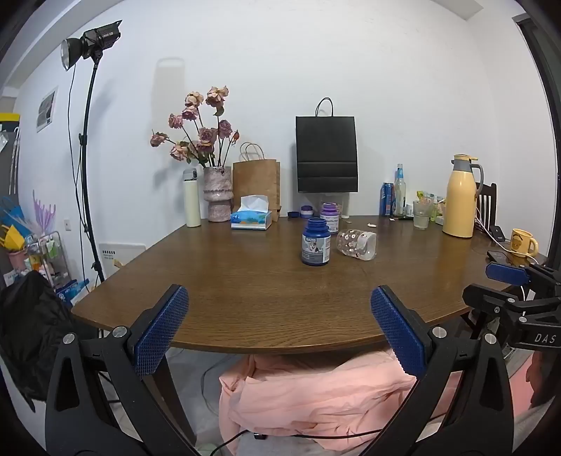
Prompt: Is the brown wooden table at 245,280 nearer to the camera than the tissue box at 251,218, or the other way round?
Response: The brown wooden table

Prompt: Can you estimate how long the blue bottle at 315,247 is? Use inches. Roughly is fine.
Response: 4 inches

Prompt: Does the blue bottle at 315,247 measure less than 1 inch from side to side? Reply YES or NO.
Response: NO

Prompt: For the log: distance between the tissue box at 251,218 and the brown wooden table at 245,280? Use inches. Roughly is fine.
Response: 15 inches

